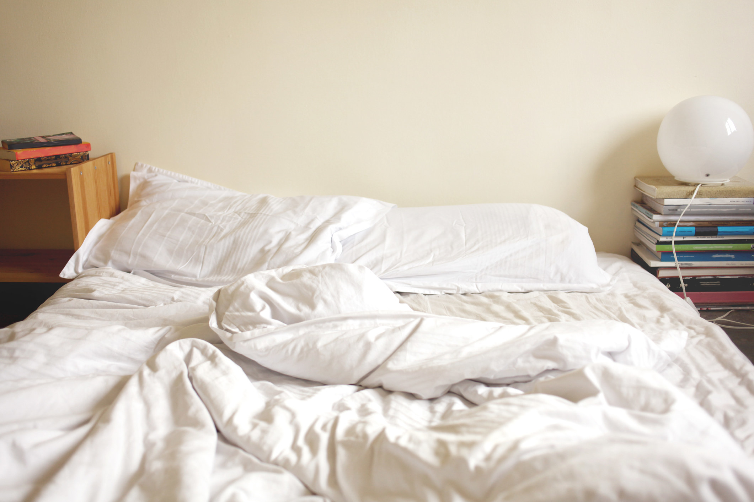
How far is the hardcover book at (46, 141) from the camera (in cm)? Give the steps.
Edge pixels: (2, 144), (80, 137)
Actual span ≈ 25.9 cm
Span in pixels = sqrt((80 - 2)^2 + (144 - 137)^2) = 78 px
Focal length ≈ 510 px
Distance = focal length * actual span / span in pixels = 510 * 25.9 / 78 = 169.3 cm
